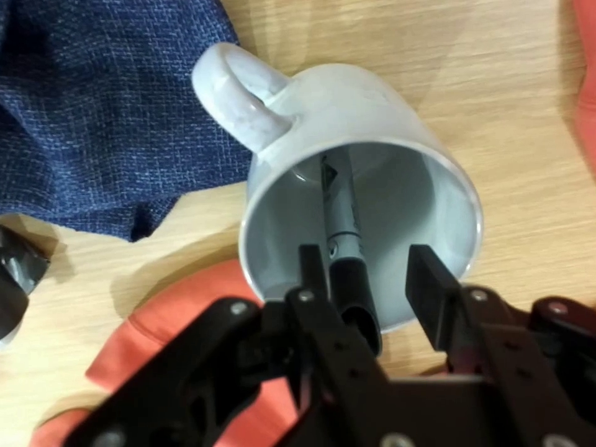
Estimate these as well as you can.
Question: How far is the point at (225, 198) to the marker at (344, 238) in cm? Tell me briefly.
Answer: Close to 11.8 centimeters.

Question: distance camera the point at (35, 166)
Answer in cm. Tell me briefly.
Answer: Maybe 26.0 centimeters.

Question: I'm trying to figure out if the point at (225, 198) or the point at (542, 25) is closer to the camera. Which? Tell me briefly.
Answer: That would be the point at (542, 25).

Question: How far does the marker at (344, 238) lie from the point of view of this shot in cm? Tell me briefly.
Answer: Around 20.1 centimeters.

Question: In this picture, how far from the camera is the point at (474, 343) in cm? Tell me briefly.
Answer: I'd say 10.2 centimeters.

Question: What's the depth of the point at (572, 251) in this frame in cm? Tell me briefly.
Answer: It's 32.6 centimeters away.

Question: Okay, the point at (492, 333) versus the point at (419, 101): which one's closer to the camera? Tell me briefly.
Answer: The closer one is the point at (492, 333).

